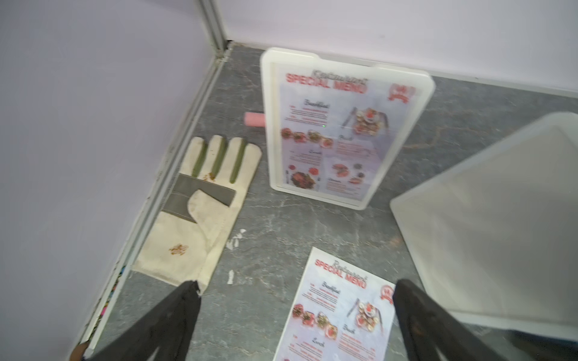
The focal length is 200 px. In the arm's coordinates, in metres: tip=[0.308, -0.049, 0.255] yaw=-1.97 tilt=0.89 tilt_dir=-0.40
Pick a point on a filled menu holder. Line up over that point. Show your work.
Filled menu holder: pixel (340, 125)
Spot straight below the gripper: (291, 279)
Gap right in the picture ≈ 0.059 m
Gap up in the picture ≈ 0.157 m
Picture right, in the arm's axes = (cos(yaw), sin(yaw)) = (cos(-1.97), sin(-1.97)) = (-0.389, -0.921)
Picture up, in the arm's axes = (-sin(yaw), cos(yaw)) = (0.921, -0.389)
Move = gap right * picture right + gap up * picture up = 0.059 * (-0.389, -0.921) + 0.157 * (0.921, -0.389) = (0.122, -0.115) m
Goal = tip + move = (0.308, -0.049) + (0.122, -0.115) = (0.430, -0.164) m
Length of the move = sqrt(0.122^2 + (-0.115)^2) = 0.168 m
Lined up before moving (within 0.02 m)? 0.168 >= 0.02, so no
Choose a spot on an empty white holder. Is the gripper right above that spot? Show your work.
Empty white holder: pixel (500, 225)
Spot straight below the gripper: (291, 279)
Gap right in the picture ≈ 0.216 m
Gap up in the picture ≈ 0.049 m
Picture right, in the arm's axes = (cos(yaw), sin(yaw)) = (cos(-1.97), sin(-1.97)) = (-0.389, -0.921)
Picture up, in the arm's axes = (-sin(yaw), cos(yaw)) = (0.921, -0.389)
Move = gap right * picture right + gap up * picture up = 0.216 * (-0.389, -0.921) + 0.049 * (0.921, -0.389) = (-0.039, -0.218) m
Goal = tip + move = (0.308, -0.049) + (-0.039, -0.218) = (0.269, -0.267) m
Length of the move = sqrt((-0.039)^2 + (-0.218)^2) = 0.221 m
Lined up (within 0.02 m)? 0.221 >= 0.02, so no
